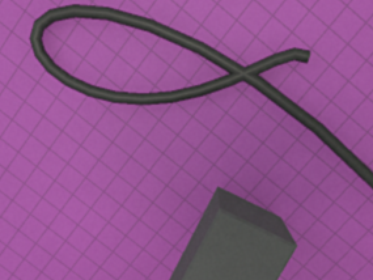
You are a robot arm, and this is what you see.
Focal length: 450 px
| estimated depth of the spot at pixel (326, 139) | 0.224 metres. |
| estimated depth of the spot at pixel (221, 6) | 0.226 metres. |
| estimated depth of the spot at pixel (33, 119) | 0.235 metres. |
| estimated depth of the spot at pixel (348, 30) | 0.224 metres. |
